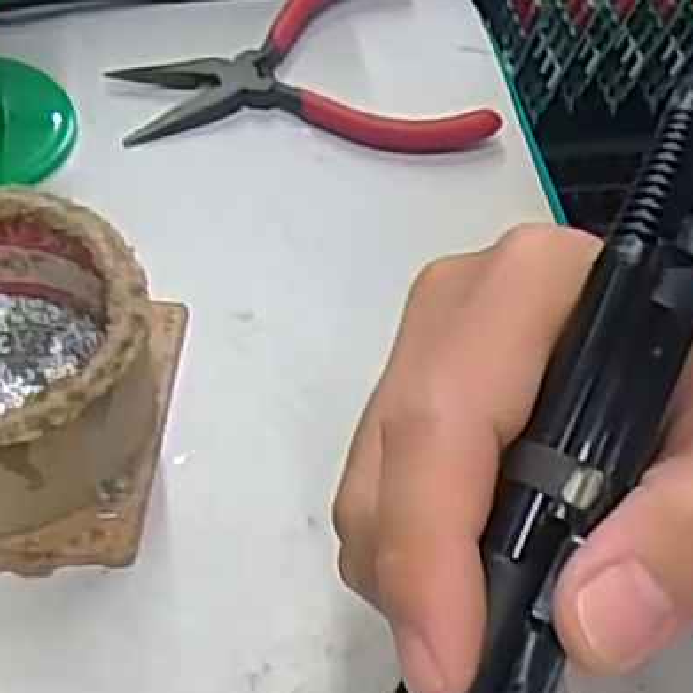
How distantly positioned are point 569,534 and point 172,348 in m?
0.166

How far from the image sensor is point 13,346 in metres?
0.320

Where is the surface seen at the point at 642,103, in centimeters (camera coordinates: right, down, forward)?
(21.6, -17.6, 82.0)

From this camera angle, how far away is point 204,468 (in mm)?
302

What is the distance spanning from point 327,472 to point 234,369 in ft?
0.146

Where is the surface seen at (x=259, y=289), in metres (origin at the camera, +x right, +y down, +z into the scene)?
(-0.026, -0.017, 0.344)

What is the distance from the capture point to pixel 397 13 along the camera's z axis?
1.438 ft

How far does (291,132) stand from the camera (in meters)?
0.389

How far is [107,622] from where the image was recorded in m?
0.273

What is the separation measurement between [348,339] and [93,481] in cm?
8.7

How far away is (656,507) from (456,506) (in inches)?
1.24

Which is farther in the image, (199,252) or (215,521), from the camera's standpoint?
(199,252)

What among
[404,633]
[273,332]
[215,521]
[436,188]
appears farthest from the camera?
[436,188]

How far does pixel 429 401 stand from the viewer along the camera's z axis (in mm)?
185

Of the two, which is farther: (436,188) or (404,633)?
(436,188)

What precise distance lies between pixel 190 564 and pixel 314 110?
0.571 feet

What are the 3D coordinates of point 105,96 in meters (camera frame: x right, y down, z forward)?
(-0.082, -0.085, 0.398)

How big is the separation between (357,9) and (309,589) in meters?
0.241

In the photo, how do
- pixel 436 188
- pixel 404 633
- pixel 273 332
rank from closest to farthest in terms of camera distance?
1. pixel 404 633
2. pixel 273 332
3. pixel 436 188

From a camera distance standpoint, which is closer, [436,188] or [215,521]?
[215,521]

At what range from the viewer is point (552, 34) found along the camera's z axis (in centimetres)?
76.5

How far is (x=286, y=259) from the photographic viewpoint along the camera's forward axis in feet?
1.164

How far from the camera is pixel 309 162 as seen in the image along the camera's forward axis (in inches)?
15.08
